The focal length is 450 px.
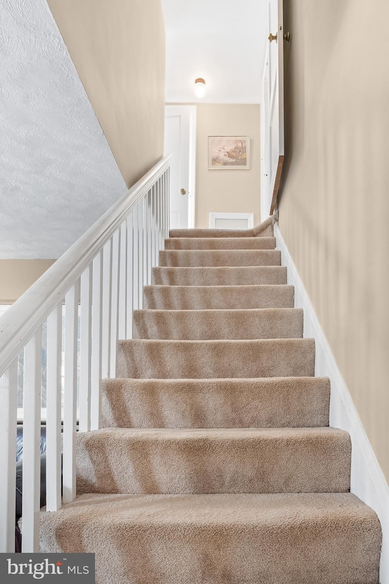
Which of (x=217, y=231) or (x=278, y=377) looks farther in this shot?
(x=217, y=231)

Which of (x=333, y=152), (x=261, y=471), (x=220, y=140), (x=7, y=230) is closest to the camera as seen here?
(x=261, y=471)

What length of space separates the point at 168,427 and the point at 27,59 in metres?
1.25

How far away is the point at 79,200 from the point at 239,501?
5.78ft

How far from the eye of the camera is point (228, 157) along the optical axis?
210 inches

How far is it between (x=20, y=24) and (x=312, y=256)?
1.41m

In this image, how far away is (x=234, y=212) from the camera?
5.32 m

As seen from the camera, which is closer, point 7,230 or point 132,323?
point 132,323

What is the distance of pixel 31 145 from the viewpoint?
177 centimetres

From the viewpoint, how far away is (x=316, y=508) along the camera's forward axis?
1212 mm

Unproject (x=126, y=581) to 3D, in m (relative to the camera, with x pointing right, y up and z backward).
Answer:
(-0.17, -0.73, -1.13)

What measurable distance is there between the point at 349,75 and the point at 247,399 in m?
1.15

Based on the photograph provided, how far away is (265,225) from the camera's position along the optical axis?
3318 mm

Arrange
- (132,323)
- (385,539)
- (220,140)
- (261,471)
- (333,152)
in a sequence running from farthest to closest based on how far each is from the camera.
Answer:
(220,140) → (132,323) → (333,152) → (261,471) → (385,539)

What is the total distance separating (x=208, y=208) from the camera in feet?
17.4

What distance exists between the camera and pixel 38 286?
3.69 ft

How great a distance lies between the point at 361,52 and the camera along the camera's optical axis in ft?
4.40

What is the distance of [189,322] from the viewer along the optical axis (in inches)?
84.5

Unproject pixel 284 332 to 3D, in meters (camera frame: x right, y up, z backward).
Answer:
(0.43, -0.19, -2.13)

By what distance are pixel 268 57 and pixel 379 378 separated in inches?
117

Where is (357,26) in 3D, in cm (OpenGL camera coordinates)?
(50, 81, -138)

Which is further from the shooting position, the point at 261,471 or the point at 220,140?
the point at 220,140

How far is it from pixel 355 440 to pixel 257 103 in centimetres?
486
